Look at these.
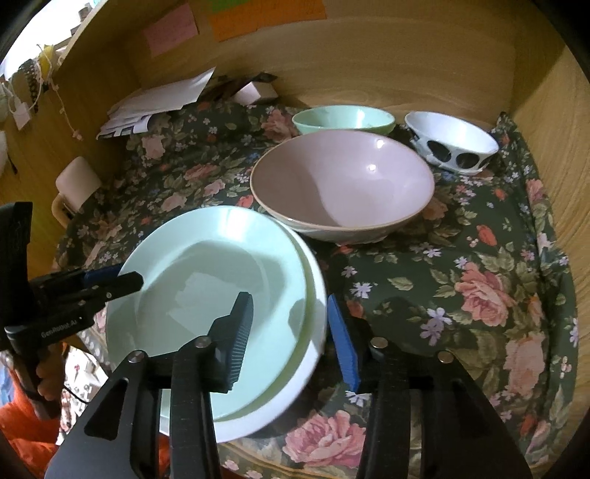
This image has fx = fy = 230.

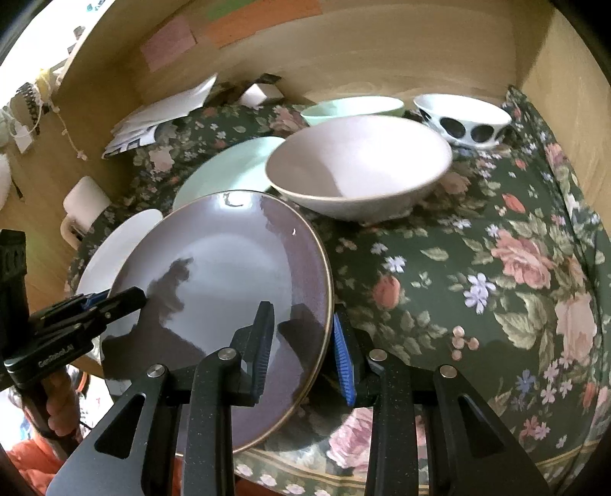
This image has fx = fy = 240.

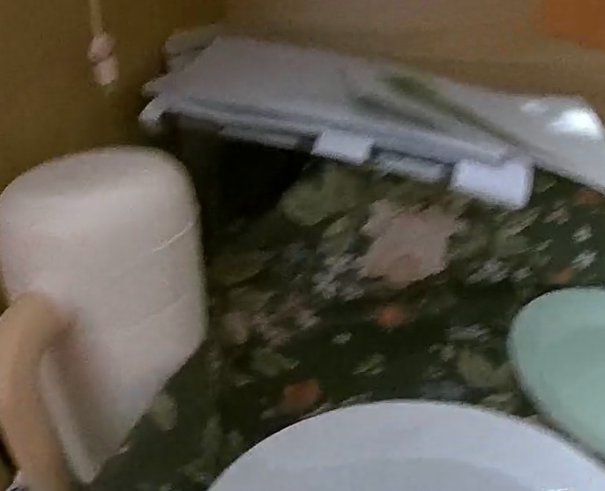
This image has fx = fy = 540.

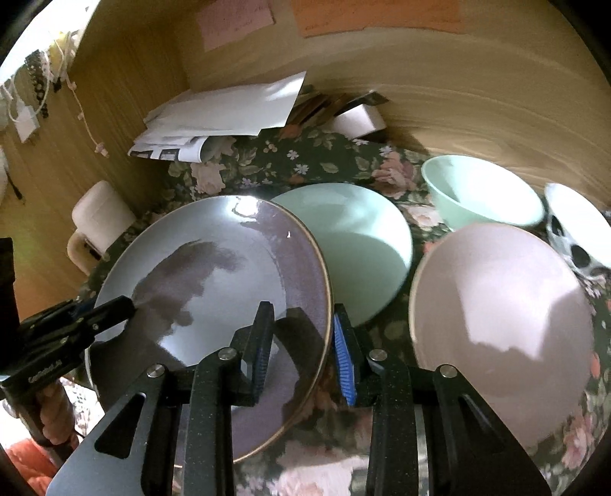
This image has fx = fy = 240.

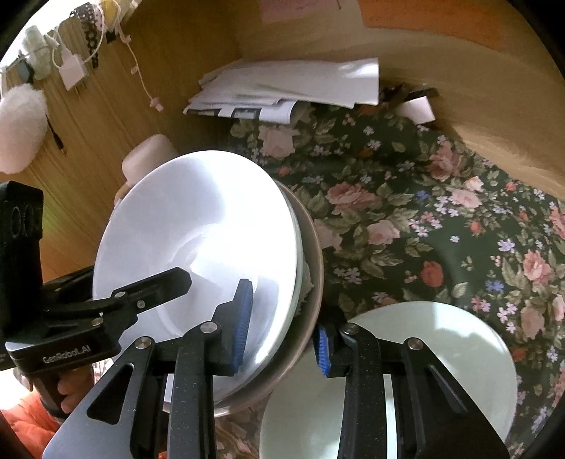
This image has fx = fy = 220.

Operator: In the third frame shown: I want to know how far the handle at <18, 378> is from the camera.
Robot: 14.7 cm.
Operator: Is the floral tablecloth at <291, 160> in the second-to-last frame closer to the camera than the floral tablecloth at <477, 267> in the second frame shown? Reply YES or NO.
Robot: NO.
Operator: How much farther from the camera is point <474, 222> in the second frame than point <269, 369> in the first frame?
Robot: 4.5 cm.
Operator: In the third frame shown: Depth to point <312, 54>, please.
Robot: 35.7 cm.
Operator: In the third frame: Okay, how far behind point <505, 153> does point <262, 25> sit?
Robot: 16.4 cm.
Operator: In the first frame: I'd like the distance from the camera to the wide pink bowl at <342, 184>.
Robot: 23.8 cm.
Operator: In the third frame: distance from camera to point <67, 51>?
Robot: 22.6 cm.
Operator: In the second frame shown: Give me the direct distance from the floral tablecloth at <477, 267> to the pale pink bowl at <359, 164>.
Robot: 16.1 cm.
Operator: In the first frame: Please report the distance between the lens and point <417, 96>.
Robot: 27.2 cm.
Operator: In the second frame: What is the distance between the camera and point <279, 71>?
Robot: 32.5 cm.
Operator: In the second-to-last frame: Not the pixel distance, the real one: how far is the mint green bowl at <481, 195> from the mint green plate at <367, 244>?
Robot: 17.3 cm.
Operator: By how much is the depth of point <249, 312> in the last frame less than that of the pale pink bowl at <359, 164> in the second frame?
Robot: 13.5 cm.
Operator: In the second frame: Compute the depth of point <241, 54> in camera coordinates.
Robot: 30.4 cm.
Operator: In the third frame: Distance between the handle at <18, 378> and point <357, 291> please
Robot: 22.3 cm.
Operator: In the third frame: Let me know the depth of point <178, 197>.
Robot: 19.8 cm.
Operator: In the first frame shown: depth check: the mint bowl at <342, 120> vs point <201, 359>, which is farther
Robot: The mint bowl at <342, 120>.
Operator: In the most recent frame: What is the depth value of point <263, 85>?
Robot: 22.1 cm.
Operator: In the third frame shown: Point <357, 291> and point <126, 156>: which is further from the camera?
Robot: Point <357, 291>.
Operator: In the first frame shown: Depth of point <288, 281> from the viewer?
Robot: 15.3 cm.
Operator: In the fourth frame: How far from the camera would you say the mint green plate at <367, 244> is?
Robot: 22.2 cm.
